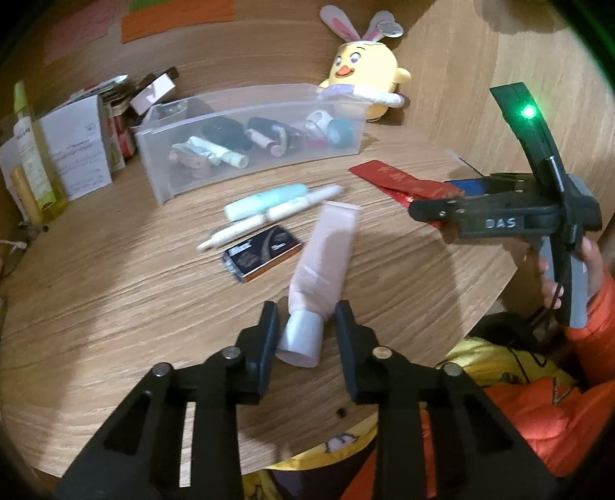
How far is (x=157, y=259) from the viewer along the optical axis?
15.4cm

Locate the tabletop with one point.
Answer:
(96, 307)

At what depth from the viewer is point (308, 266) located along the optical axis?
145 millimetres

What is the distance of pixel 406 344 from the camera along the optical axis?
0.395ft

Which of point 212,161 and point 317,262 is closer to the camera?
point 317,262

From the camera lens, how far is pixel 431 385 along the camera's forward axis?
0.204 feet

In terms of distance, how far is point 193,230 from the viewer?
178 millimetres

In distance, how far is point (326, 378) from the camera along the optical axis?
0.353 feet

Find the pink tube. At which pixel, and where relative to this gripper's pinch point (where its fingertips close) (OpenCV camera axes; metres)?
(326,254), offset (0.013, -0.032, 0.024)

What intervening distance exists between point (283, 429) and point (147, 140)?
0.225 m

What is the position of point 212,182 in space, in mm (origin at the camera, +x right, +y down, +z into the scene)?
(-98, -69, 223)

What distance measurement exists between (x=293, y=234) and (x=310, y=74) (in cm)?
43.7

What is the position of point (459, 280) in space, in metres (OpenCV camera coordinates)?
(0.118, 0.024, 0.154)

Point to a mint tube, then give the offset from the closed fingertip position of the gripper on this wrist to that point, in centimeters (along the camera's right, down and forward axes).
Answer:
[265, 200], offset (-3.3, -7.4, 5.3)

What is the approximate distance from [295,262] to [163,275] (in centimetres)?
9.5

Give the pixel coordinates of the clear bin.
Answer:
[161, 161]

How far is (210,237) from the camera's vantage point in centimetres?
17.2

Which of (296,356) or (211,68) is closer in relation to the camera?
(296,356)

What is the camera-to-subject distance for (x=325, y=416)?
0.093 meters

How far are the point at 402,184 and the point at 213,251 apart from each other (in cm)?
19.4

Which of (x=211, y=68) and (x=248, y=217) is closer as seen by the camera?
(x=248, y=217)
